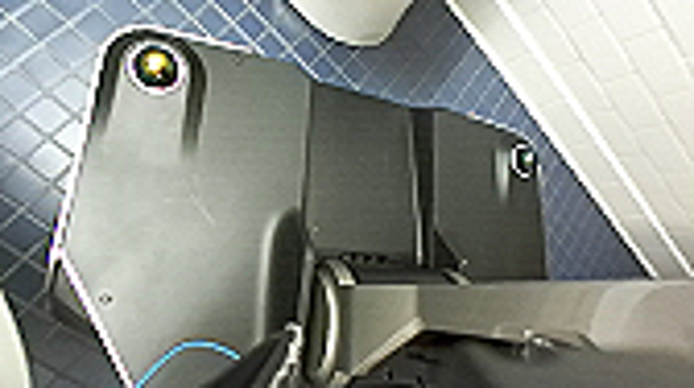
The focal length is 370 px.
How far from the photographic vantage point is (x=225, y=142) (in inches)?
16.19

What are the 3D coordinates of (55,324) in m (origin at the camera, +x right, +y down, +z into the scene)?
(-0.447, 0.188, 0.575)

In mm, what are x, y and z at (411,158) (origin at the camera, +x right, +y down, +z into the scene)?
(105, -69, 563)

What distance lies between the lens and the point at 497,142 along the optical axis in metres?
0.597

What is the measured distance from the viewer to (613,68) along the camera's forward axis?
0.837 metres

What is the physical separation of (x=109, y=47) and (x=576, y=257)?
122.5 cm

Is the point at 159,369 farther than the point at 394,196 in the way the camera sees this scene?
No

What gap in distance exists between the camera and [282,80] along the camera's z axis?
455mm

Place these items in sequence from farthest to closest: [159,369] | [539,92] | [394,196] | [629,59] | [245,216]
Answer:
1. [539,92]
2. [629,59]
3. [394,196]
4. [245,216]
5. [159,369]

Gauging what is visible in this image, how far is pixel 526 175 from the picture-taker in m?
0.606

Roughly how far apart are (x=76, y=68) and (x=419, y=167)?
57.5cm

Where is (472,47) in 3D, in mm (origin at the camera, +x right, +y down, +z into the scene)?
(344, -412, 968)

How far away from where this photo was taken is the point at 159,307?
1.159ft

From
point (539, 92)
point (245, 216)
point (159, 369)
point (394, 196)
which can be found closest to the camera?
point (159, 369)

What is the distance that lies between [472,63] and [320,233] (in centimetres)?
73.8

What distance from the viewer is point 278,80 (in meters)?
0.453

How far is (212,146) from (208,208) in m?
0.069

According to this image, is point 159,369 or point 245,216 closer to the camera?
point 159,369

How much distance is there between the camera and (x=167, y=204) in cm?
37.5

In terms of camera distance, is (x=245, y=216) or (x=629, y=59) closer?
(x=245, y=216)

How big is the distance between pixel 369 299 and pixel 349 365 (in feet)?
0.207

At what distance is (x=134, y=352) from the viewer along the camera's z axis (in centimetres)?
33.6

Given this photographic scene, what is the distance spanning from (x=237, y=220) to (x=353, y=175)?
0.589 feet
